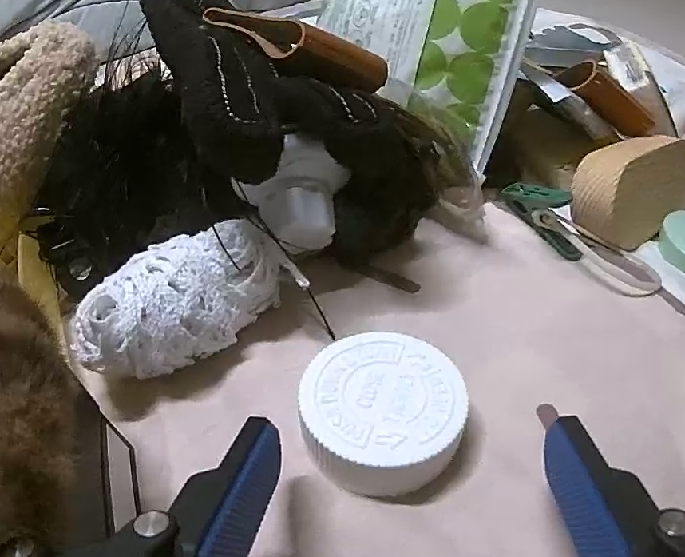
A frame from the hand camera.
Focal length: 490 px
[request] If I'm looking through this camera, how far away is the spot at <219, 195>?
[reply] From where the picture was taken, the spot at <219, 195> is about 7.6 inches away.
[request] Let me know the depth of the spot at <79, 233>.
[reply] The spot at <79, 233> appears at a camera distance of 7.8 inches.
[request] is the spot at <54, 23> more distant from the lens than the spot at <356, 419>
Return a boolean.
[reply] true
[request] How far is the spot at <293, 334> from me, looking through this camera?
[reply] The scene depth at the spot at <293, 334> is 7.1 inches.
[request] The spot at <241, 391> closer than 20 inches to the lens? Return a boolean.
[reply] true
